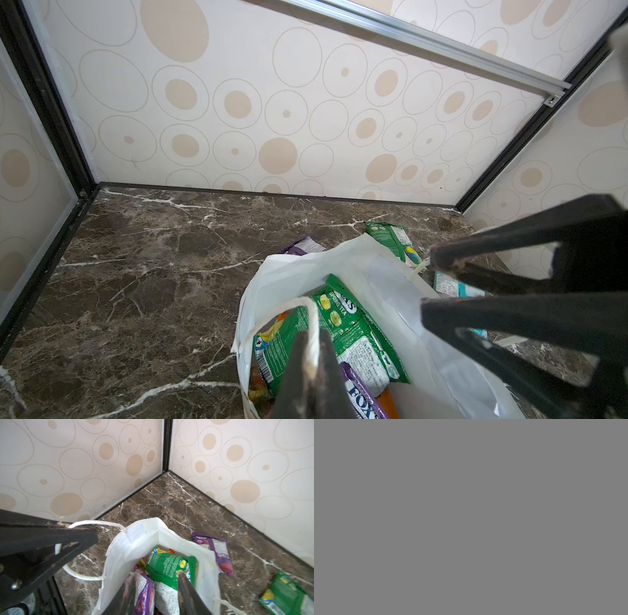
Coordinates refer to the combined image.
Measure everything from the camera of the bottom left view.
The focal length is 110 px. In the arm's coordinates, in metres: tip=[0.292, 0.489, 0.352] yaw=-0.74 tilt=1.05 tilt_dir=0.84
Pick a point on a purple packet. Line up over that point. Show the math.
Purple packet: pixel (146, 590)
Going straight down, the gripper lands at: (157, 588)
Gap right in the image ~ -0.020 m
Gap up in the image ~ -0.005 m
Image right, in the arm's axes = (cos(yaw), sin(yaw)) = (cos(-0.74), sin(-0.74)) = (0.738, -0.674)
Image up, in the arm's axes = (-sin(yaw), cos(yaw)) = (0.674, 0.738)
Move = gap right * image right + gap up * image up = -0.020 * (0.738, -0.674) + (-0.005) * (0.674, 0.738) = (-0.018, 0.010) m
Target = tip + move = (0.292, 0.489) + (-0.018, 0.010) = (0.274, 0.499) m
Distance to move = sqrt((-0.018)**2 + 0.010**2) = 0.021 m
Lined up before the move (within 0.02 m)? 0.021 >= 0.02, so no
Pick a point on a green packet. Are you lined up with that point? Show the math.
Green packet: pixel (168, 566)
Going straight down, the gripper lands at: (157, 588)
Gap right in the image ~ 0.027 m
Gap up in the image ~ 0.041 m
Image right, in the arm's axes = (cos(yaw), sin(yaw)) = (cos(-0.74), sin(-0.74)) = (0.738, -0.674)
Image up, in the arm's axes = (-sin(yaw), cos(yaw)) = (0.674, 0.738)
Move = gap right * image right + gap up * image up = 0.027 * (0.738, -0.674) + 0.041 * (0.674, 0.738) = (0.048, 0.012) m
Target = tip + move = (0.292, 0.489) + (0.048, 0.012) = (0.340, 0.501) m
Distance to move = sqrt(0.048**2 + 0.012**2) = 0.049 m
Lined up (within 0.02 m)? 0.049 >= 0.02, so no
